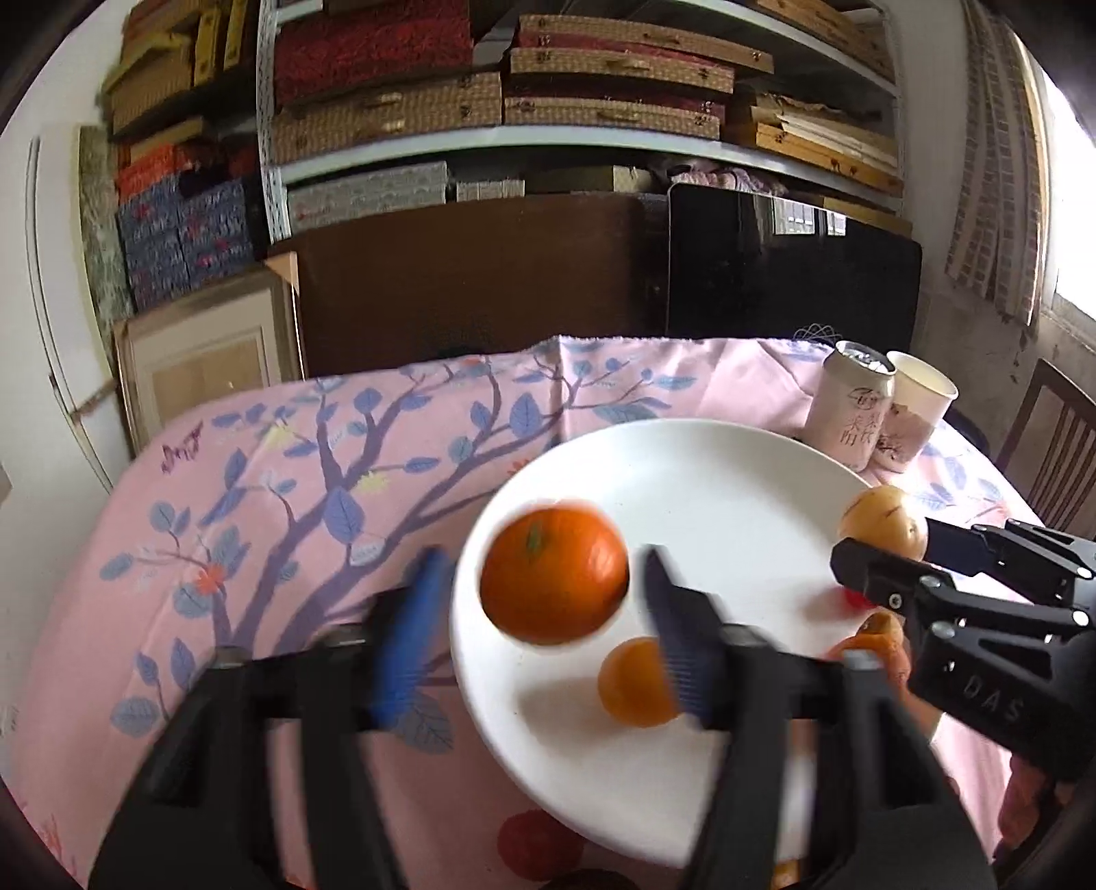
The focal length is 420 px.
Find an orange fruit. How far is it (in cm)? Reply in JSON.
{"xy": [553, 579], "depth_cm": 9.8}
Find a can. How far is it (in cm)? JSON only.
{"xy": [854, 393], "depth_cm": 23.7}
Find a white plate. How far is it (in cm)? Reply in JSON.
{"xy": [744, 508], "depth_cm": 24.1}
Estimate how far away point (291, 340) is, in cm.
82.2
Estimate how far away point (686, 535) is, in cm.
22.9
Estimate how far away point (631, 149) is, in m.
0.871
